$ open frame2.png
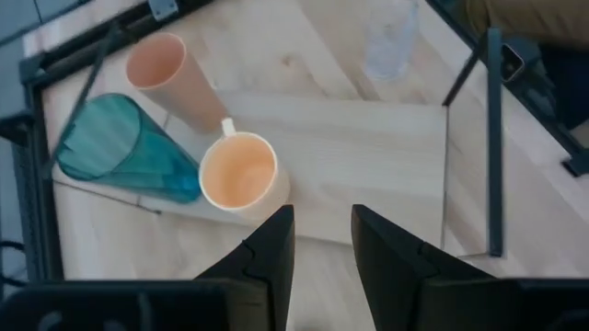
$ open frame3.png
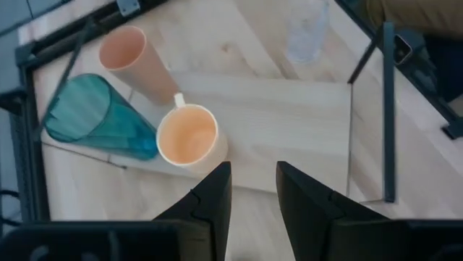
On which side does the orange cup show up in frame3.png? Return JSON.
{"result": "left"}

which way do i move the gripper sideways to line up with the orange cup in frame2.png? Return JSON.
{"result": "left"}

